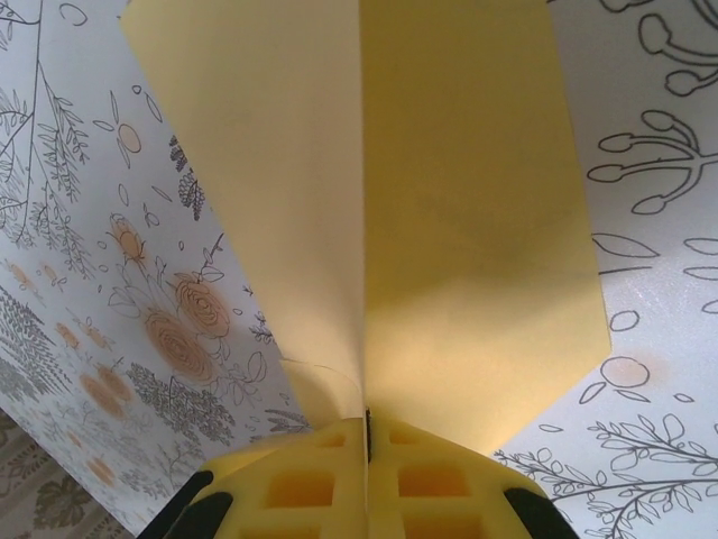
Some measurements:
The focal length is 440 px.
| point column 241, row 328 depth estimate | 0.161 m |
| point column 209, row 359-point column 385, row 303 closer to camera | point column 385, row 303 |
| depth reading for point column 259, row 33 | 0.093 m |
| depth to point column 481, row 431 | 0.122 m |
| true distance point column 186, row 94 to point column 61, row 161 | 0.083 m |
| depth order point column 61, row 161 vs point column 186, row 94 - farther | point column 61, row 161 |
| Euclidean point column 241, row 328–point column 259, row 33 | 0.102 m |
